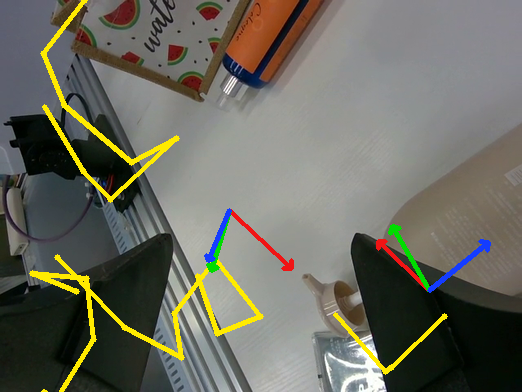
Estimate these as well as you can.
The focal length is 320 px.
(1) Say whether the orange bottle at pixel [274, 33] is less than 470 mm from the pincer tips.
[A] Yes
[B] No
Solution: [A] Yes
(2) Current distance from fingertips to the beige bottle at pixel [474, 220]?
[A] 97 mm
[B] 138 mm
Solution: [B] 138 mm
